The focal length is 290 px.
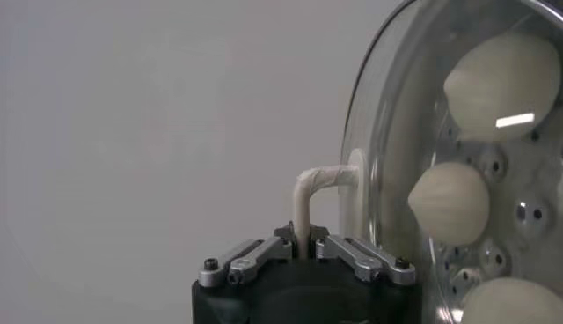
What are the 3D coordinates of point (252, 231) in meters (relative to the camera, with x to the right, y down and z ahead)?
(-0.056, 0.127, 0.543)

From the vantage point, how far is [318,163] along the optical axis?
54.8cm

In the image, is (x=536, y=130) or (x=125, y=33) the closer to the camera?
(x=536, y=130)

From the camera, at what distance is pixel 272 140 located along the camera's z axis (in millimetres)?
548

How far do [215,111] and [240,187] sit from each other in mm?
152

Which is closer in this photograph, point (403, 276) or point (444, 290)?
point (403, 276)

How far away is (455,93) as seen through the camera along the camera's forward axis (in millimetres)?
231

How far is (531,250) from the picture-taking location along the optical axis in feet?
0.656

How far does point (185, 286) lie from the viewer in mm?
534

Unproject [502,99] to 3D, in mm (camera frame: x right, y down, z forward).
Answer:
(145, -42, 189)

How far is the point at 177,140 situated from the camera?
544 millimetres

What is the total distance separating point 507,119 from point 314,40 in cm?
42.4

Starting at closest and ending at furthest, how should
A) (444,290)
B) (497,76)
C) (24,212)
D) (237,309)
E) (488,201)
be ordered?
(237,309), (497,76), (488,201), (444,290), (24,212)

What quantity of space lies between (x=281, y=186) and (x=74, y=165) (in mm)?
391

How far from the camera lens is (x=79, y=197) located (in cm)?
53.5

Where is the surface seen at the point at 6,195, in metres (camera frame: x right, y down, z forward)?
(-0.508, 0.058, 0.527)

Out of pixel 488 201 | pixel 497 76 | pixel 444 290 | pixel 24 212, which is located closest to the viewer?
pixel 497 76

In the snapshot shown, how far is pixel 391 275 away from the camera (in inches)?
6.09

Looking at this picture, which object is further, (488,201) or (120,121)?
(120,121)

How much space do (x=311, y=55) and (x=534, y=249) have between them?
458 millimetres

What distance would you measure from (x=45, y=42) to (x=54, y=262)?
1.352ft

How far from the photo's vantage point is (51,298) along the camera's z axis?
0.524 meters

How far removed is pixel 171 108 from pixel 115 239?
26.5 cm
